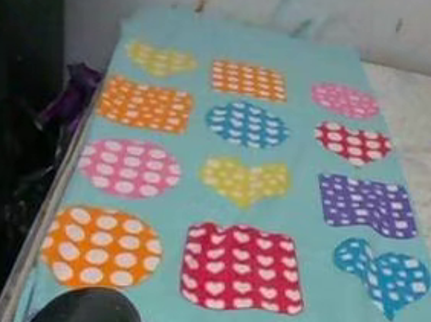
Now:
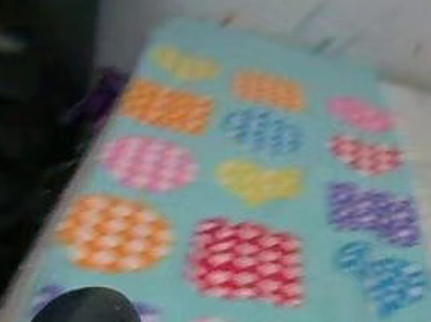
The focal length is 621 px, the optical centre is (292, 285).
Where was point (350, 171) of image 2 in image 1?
[340, 162]
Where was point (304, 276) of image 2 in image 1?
[303, 280]
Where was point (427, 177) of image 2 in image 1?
[418, 163]
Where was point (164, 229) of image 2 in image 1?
[153, 239]
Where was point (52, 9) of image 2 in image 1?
[16, 8]
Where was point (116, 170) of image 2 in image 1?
[97, 177]
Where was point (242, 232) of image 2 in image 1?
[234, 237]
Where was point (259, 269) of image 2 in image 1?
[255, 276]
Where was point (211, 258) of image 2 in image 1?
[204, 268]
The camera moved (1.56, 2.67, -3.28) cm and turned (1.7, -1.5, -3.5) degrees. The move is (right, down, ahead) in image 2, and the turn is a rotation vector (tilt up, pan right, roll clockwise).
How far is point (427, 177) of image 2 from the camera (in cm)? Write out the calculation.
Match in image 1: (418, 163)
Lens distortion: small
Corrected for the turn = (418, 163) rotated by (-1.7, 1.5, 3.5) degrees = (441, 190)
Shift in x = 441 - 427 = 14 px
Pixels from centre = 441 - 292 = 149 px
Depth = (focal length * move right - pixels from centre * move ahead) / shift = (621 * 1.56 - 149 * (-3.28)) / 14 = (968.76 - (-488.72)) / 14 = 1457.48 / 14 = 104.1 cm
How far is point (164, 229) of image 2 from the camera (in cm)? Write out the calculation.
Match in image 1: (153, 239)
Lens distortion: small
Corrected for the turn = (153, 239) rotated by (-1.7, 1.5, 3.5) degrees = (173, 250)
Shift in y = 250 - 229 = 21 px
Pixels from centre = 250 - 285 = -35 px
Depth = (focal length * move down - pixels from centre * move ahead) / shift = (621 * 2.67 - (-35) * (-3.28)) / 21 = (1658.07 - 114.8) / 21 = 1543.27 / 21 = 73.5 cm
